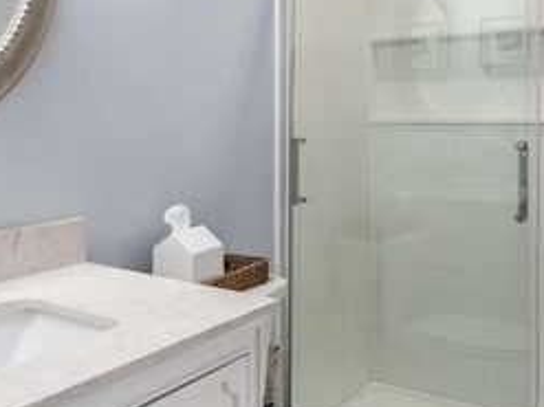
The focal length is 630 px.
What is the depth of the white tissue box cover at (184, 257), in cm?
161.3
